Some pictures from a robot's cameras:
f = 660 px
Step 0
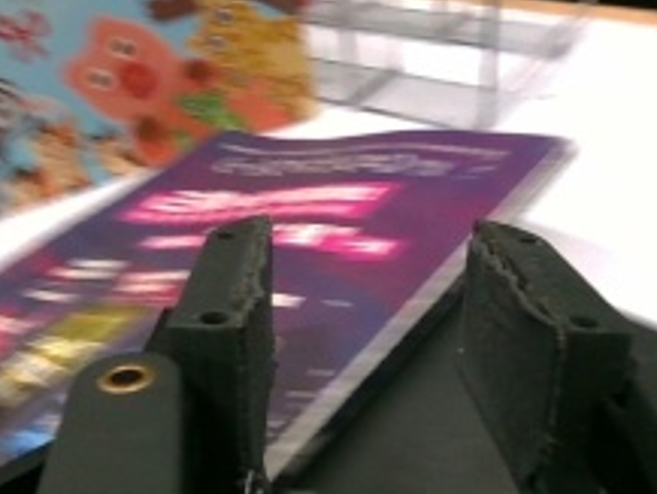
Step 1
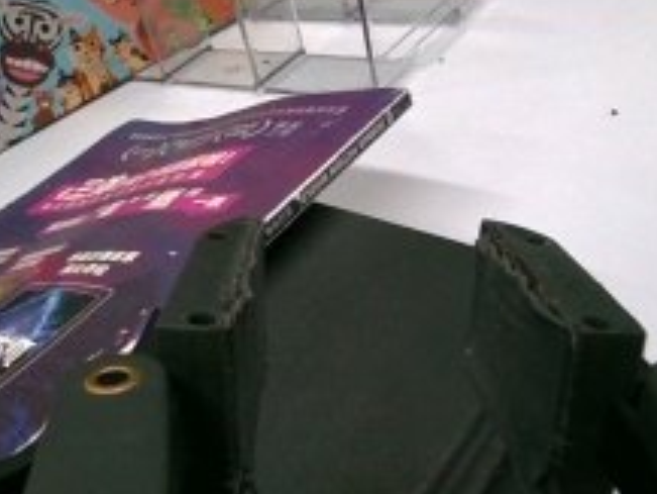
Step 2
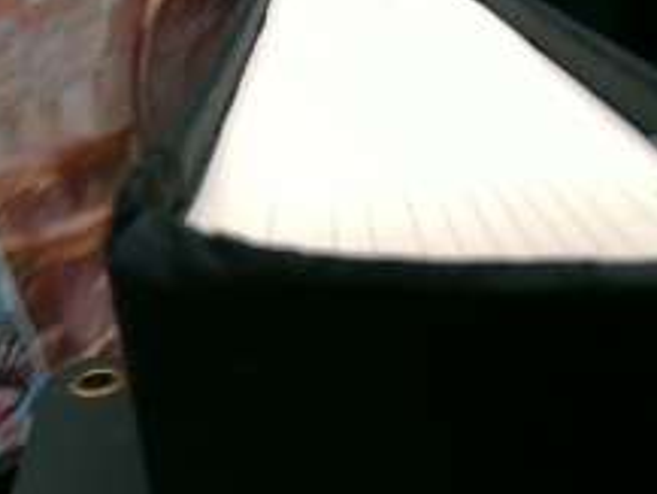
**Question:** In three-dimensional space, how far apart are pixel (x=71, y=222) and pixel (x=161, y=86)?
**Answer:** Roughly 2.6 inches.

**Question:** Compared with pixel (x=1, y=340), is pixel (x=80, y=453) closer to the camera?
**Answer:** Yes.

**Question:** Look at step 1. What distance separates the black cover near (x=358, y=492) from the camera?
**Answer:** Roughly 5.2 inches.

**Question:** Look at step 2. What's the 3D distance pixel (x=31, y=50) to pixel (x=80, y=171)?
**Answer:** Roughly 1.8 inches.

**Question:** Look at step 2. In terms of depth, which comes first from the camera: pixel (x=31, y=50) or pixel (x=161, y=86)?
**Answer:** Pixel (x=31, y=50).

